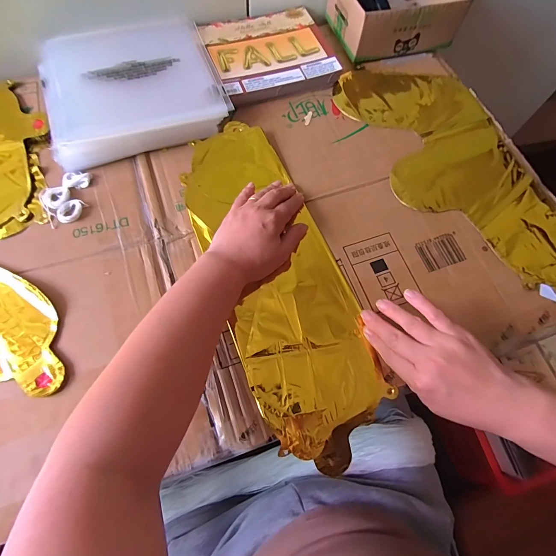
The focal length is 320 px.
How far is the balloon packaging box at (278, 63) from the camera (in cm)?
50.7
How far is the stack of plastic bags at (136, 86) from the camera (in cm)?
44.9
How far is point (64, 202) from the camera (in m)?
0.390
